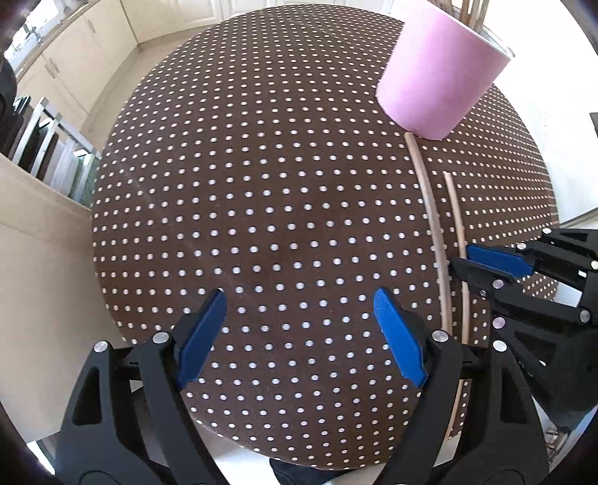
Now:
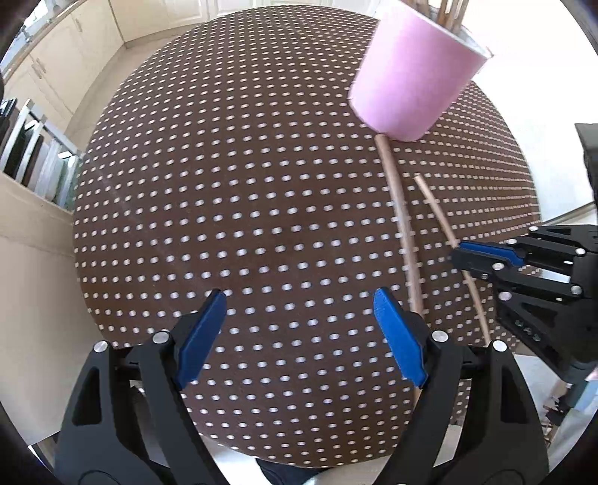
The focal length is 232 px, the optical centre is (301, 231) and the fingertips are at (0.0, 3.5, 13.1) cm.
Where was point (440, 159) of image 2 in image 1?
[465, 159]
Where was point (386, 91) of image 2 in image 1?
[414, 88]
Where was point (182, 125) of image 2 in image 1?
[209, 119]
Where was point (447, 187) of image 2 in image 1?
[471, 186]
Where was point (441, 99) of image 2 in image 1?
[466, 97]
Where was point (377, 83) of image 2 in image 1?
[405, 80]
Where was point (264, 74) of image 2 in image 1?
[290, 70]
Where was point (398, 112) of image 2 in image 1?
[425, 110]
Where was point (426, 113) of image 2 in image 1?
[452, 111]
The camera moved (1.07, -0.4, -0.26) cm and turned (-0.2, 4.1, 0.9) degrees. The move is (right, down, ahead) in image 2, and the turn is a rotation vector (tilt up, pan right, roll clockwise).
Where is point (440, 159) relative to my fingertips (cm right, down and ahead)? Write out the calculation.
In image 1: (465, 159)
Lens distortion: too large to triangulate
Depth by eye ≈ 20.6 cm
Right of the camera ≈ 14.8 cm
Down from the camera ≈ -7.6 cm
From the fingertips = (right, down, depth) - fingertips = (14.8, -7.6, 20.6) - (0.0, 3.5, 13.1) = (14.8, -11.1, 7.5) cm
Between the fingers? no
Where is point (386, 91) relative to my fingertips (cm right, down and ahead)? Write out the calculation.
In image 1: (414, 88)
Lens distortion: too large to triangulate
Depth by eye ≈ 16.3 cm
Right of the camera ≈ 7.3 cm
Down from the camera ≈ -12.1 cm
From the fingertips = (right, down, depth) - fingertips = (7.3, -12.1, 16.3) - (0.0, 3.5, 13.1) = (7.3, -15.6, 3.2) cm
Between the fingers? no
